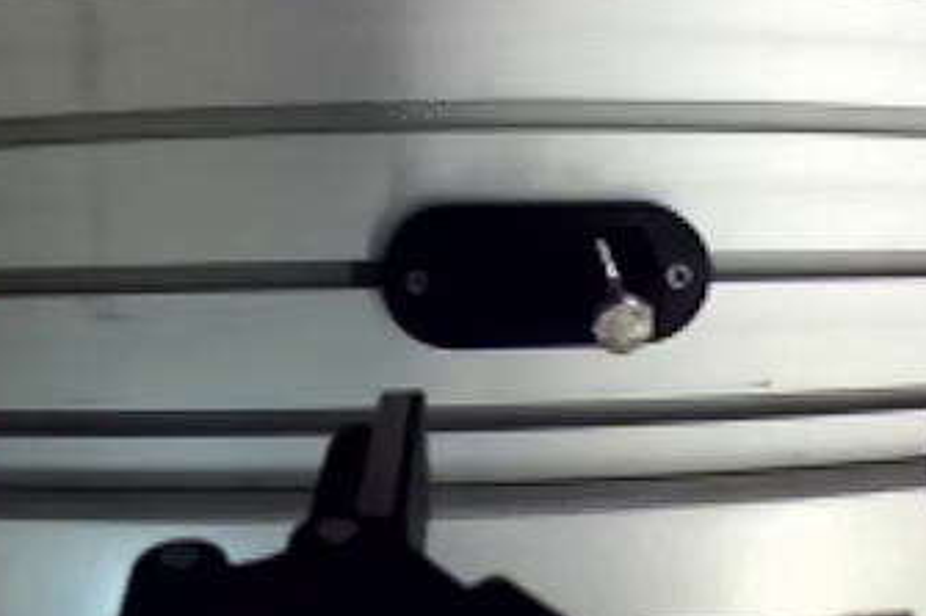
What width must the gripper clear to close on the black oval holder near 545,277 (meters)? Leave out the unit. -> 0.04
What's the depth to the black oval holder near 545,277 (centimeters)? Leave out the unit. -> 33
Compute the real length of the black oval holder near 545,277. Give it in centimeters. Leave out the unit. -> 11
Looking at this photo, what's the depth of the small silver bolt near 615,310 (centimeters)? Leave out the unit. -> 29
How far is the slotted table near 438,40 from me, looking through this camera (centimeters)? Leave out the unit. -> 32
